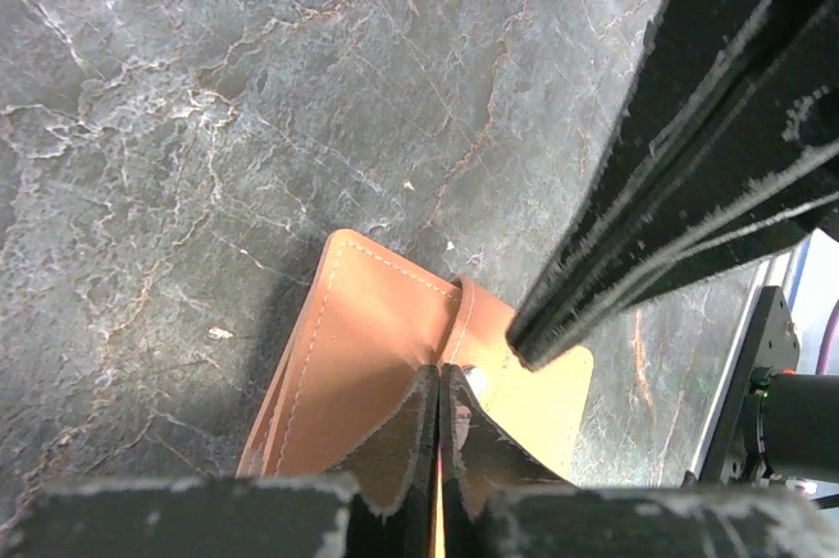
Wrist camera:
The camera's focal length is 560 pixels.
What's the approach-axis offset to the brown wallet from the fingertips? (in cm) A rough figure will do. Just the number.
1

